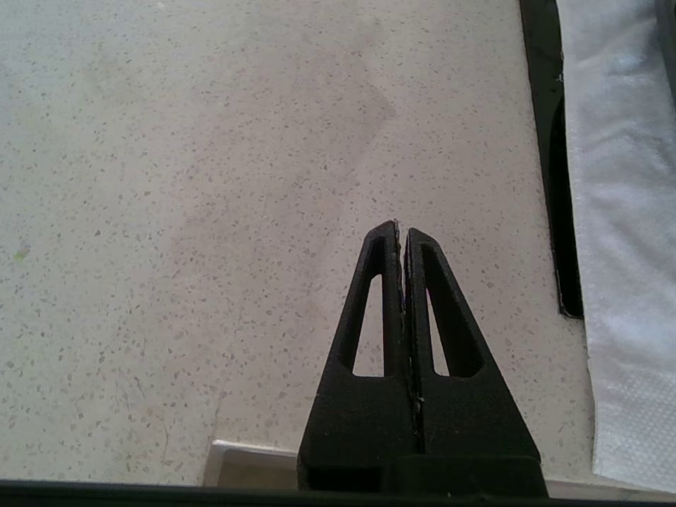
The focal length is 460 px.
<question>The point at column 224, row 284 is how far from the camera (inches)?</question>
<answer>Its depth is about 12.1 inches.</answer>
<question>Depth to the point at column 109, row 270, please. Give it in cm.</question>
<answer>Maybe 31.4 centimetres.</answer>
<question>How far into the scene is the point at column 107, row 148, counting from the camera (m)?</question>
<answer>It's roughly 0.372 metres from the lens.</answer>
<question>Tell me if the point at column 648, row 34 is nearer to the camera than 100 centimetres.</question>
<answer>yes</answer>
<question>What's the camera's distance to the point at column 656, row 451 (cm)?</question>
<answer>About 26.1 centimetres.</answer>
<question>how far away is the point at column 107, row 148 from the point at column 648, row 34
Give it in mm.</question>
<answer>Roughly 493 millimetres.</answer>
